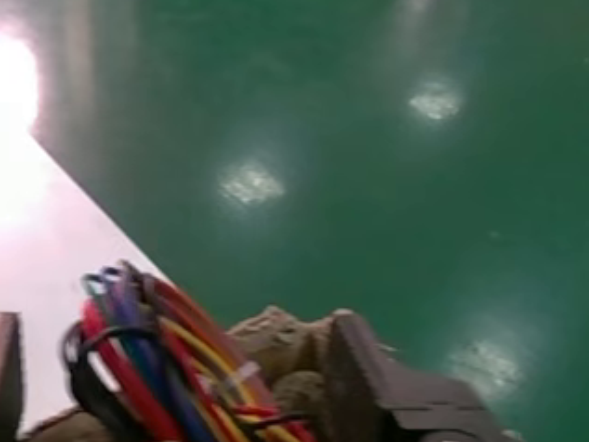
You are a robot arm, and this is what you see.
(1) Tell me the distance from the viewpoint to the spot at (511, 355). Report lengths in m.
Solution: About 1.52 meters.
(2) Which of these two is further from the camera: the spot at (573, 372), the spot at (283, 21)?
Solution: Farther: the spot at (283, 21)
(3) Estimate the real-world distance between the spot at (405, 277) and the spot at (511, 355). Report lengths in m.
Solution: Roughly 0.25 meters in a straight line.
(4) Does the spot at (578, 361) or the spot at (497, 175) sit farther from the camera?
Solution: It would be the spot at (497, 175).
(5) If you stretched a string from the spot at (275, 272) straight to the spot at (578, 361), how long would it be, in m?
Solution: It's about 0.56 meters.
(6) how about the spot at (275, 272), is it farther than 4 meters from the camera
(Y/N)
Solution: N
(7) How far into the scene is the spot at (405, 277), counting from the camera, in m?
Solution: Roughly 1.66 meters from the viewpoint.
